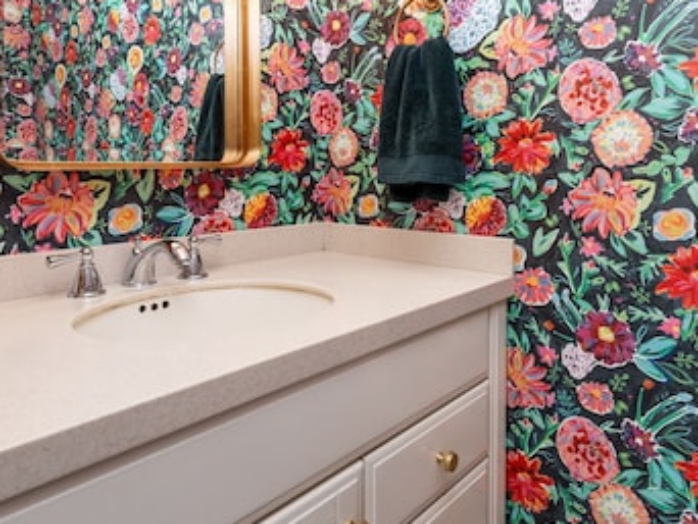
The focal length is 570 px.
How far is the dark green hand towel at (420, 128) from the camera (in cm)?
119.4
